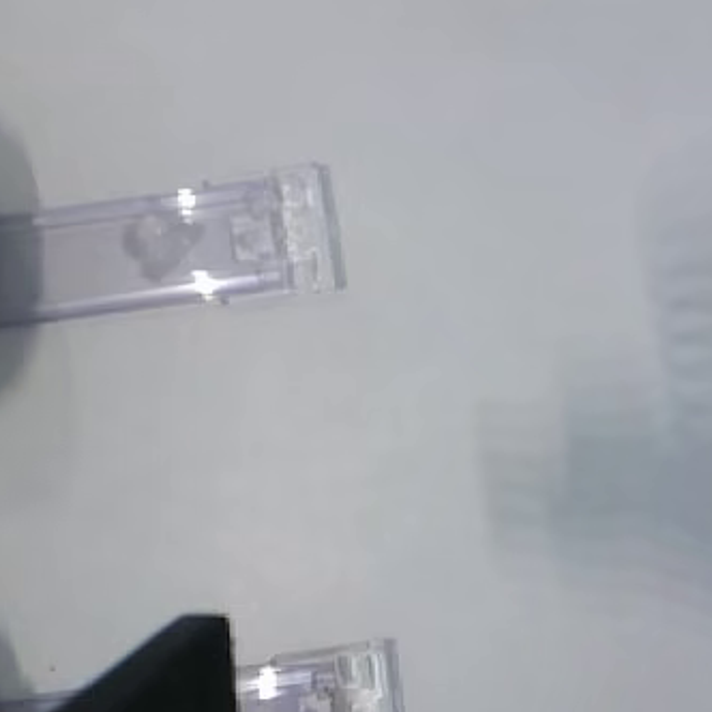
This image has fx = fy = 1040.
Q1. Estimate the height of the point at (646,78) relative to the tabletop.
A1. around 0.0 cm

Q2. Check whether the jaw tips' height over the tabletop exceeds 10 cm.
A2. yes

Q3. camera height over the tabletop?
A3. around 32.3 cm

